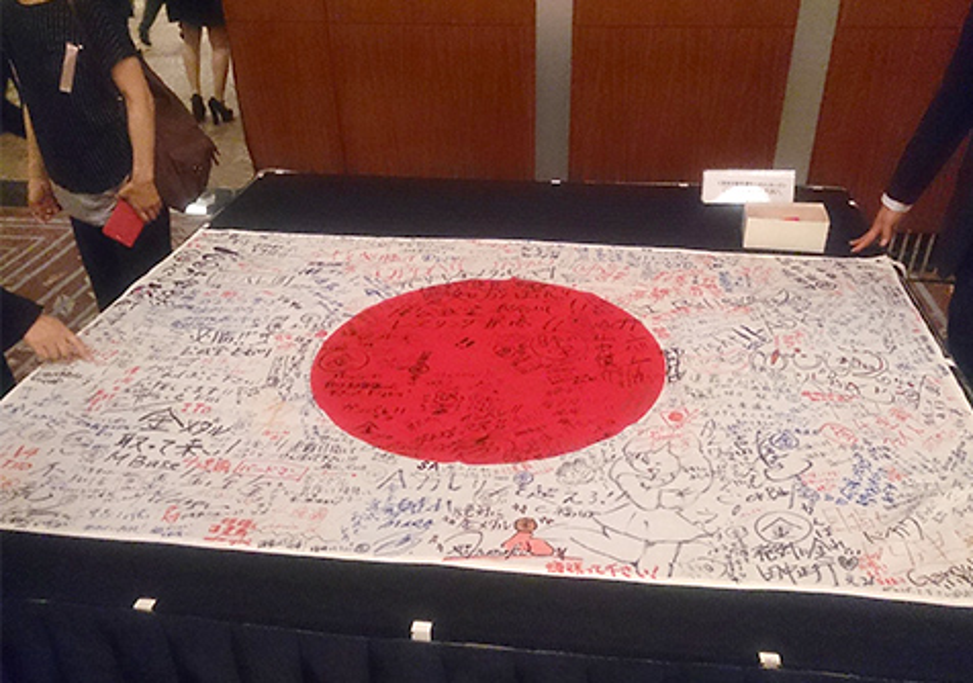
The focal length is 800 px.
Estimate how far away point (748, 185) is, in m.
1.89
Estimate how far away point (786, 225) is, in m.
1.74
